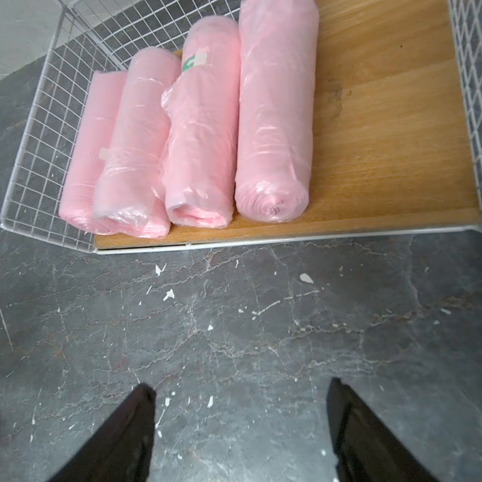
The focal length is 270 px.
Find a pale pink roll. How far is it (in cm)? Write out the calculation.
Position in the image: (277, 24)
Endpoints: (240, 109), (312, 111)
Apparent size = √((312 − 240)² + (111 − 109)²) = 72 px
Real size ≈ 4.2 cm
Distance = focal length × real size ÷ apparent size = 270 × 4.2 ÷ 72 = 15.8 cm
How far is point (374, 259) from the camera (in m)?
0.161
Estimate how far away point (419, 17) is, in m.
0.172
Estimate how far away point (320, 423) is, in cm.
15.3
